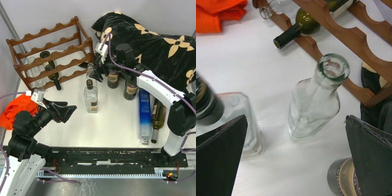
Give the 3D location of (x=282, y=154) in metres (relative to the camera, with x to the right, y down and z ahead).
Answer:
(-0.023, 0.118, 0.369)

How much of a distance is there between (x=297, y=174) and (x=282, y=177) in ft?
0.099

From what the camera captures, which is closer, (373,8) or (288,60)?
(288,60)

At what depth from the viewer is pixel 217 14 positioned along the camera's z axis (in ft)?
1.469

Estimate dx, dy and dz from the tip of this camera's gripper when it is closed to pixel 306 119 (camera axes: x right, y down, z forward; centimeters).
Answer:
(1.5, 1.0, 7.7)

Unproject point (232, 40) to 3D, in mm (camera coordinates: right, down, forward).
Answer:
(-161, -151, 463)

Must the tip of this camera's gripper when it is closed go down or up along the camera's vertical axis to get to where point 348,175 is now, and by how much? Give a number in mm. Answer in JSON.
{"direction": "down", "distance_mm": 91}

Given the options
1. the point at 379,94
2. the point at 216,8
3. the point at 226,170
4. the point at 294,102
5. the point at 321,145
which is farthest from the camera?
the point at 216,8

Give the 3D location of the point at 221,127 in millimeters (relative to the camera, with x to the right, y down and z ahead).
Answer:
(-45, 19, 111)

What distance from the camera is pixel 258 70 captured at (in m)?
0.437

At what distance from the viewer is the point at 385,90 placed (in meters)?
0.333

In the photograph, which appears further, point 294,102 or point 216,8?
point 216,8

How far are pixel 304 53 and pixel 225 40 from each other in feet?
0.678

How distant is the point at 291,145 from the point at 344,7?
0.382 metres

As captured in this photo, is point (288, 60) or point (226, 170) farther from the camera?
point (288, 60)

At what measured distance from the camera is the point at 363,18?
511 millimetres

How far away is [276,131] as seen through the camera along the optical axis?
1.262 ft

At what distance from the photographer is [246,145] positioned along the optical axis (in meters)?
0.198

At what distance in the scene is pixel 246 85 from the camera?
1.378 ft

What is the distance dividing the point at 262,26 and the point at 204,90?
41.9cm

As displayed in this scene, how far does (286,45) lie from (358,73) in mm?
204

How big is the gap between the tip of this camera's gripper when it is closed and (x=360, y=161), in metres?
0.060

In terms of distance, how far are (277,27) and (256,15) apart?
0.071 m

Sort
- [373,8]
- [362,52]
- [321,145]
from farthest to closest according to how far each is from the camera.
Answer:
1. [373,8]
2. [321,145]
3. [362,52]

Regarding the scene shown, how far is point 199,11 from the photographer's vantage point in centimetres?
44.4

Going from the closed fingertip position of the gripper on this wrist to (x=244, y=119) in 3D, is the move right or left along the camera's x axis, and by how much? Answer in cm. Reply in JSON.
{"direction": "left", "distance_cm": 4.1}

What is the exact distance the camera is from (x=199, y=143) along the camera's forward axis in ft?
0.283
